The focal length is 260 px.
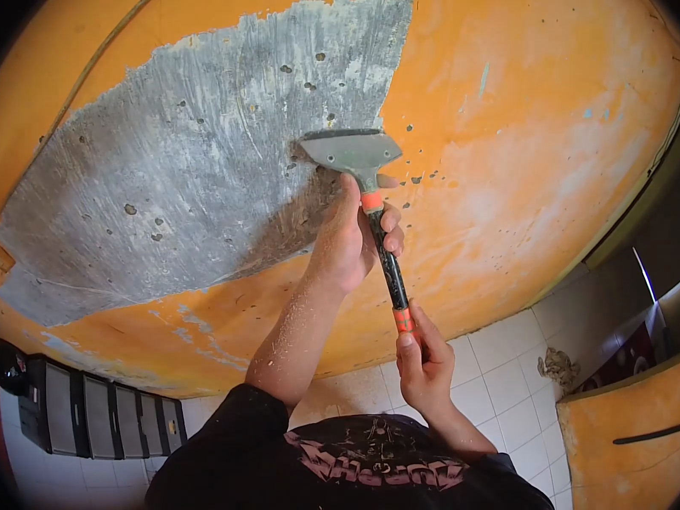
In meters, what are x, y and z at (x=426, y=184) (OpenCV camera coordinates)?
(0.122, -0.101, 0.347)

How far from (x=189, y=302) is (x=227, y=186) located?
0.985ft

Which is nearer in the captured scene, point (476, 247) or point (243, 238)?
point (243, 238)

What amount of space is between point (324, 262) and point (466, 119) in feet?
0.796

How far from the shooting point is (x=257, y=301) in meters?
0.513

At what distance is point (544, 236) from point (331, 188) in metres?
0.719

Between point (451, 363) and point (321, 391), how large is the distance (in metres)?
1.310

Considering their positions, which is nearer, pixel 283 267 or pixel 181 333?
pixel 283 267

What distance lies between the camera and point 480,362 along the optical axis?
4.610 feet

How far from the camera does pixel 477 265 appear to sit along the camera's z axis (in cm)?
64.9

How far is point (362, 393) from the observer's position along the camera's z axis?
1.398m

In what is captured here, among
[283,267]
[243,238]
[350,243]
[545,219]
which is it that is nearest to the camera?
[350,243]

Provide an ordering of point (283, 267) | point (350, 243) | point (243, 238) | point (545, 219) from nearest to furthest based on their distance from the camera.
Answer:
point (350, 243)
point (243, 238)
point (283, 267)
point (545, 219)

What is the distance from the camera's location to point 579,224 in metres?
0.641

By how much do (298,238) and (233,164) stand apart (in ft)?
0.518

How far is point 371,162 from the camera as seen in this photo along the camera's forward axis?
0.841 ft

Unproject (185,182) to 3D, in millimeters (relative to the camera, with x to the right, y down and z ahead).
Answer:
(-172, -82, 247)

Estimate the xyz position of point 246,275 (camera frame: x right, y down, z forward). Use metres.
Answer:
(-0.158, 0.033, 0.423)

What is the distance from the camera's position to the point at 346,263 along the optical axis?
271 millimetres

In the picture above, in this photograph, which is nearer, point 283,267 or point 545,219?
point 283,267

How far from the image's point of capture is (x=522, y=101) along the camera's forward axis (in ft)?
0.773

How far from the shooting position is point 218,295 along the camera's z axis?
18.02 inches

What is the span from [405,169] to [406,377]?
259 mm
